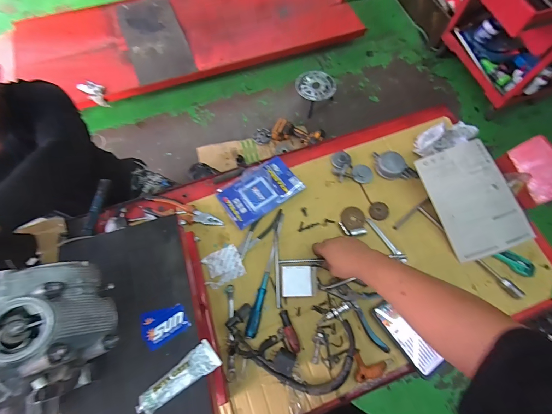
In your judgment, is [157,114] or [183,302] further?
[157,114]

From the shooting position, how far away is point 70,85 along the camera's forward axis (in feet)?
4.86

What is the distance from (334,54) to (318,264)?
1.66 m

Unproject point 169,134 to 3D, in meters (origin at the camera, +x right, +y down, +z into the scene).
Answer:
(-0.616, -0.420, 1.620)

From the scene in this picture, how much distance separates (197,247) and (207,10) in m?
1.62

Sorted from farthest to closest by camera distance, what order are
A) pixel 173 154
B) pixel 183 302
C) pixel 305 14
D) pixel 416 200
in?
1. pixel 305 14
2. pixel 173 154
3. pixel 416 200
4. pixel 183 302

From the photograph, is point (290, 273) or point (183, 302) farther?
point (290, 273)

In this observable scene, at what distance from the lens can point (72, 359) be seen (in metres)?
0.30

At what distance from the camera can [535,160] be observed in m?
0.73

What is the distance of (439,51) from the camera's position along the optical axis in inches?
68.64

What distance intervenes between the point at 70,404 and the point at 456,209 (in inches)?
33.30

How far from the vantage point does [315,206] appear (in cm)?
72.1

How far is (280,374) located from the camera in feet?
1.86

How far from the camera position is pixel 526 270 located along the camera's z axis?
25.65 inches

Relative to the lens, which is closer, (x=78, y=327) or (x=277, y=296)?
(x=78, y=327)

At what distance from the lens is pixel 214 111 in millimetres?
1672

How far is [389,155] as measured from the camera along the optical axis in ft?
2.44

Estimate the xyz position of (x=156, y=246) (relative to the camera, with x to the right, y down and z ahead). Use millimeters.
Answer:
(-222, 74, 522)

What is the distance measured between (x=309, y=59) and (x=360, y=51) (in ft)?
1.17

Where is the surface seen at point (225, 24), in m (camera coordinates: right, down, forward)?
(-0.298, -1.075, 1.645)

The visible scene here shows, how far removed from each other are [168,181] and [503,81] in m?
1.86

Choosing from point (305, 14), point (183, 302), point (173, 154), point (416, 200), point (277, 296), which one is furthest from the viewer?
point (305, 14)

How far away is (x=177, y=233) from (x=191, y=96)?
1400mm
